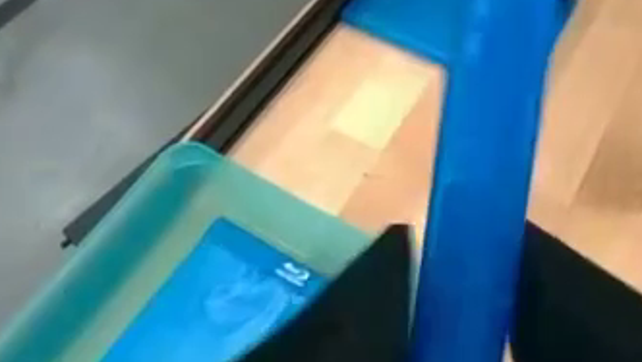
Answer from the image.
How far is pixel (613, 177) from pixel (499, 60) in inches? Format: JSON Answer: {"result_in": 16.9}
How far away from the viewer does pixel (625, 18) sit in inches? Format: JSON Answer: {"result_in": 21.6}
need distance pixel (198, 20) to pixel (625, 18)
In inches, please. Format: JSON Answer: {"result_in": 57.7}
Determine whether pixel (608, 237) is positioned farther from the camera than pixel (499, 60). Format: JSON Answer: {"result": true}
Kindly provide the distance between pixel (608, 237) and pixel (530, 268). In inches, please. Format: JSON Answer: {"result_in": 15.5}
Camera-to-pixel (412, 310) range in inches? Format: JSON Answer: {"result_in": 3.4}
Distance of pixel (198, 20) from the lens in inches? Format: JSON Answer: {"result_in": 72.1}
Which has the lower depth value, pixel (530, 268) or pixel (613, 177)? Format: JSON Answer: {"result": "pixel (530, 268)"}
